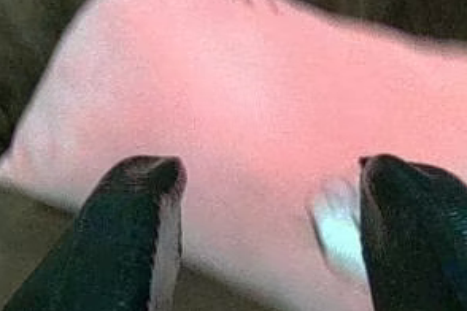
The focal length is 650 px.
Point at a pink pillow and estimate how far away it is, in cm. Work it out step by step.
Position in the image: (186, 61)
Opposite edges: (207, 272), (334, 16)
Size in the image = √((334 - 207)² + (272 - 16)²) = 286 px
True size ≈ 22.4 cm
Distance = focal length · true size / size in the image = 650 · 22.4 / 286 = 50.9 cm
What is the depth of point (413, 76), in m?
0.48
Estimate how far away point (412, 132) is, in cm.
45.9
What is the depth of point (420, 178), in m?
0.09
